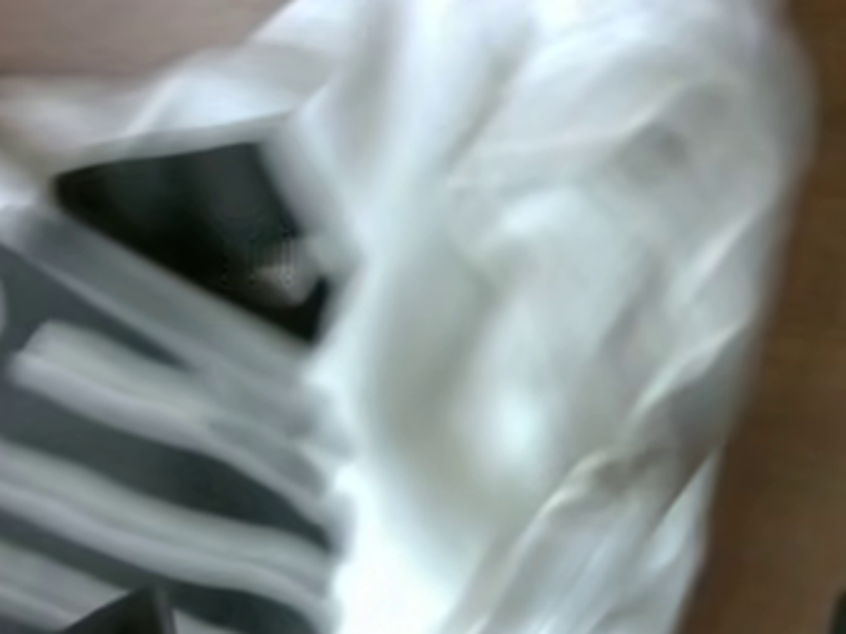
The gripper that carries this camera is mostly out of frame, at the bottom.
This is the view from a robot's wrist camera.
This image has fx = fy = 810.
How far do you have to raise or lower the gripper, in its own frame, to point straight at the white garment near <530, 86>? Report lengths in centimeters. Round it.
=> up: 5 cm
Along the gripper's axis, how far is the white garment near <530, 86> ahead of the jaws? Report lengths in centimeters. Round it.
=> 8 cm
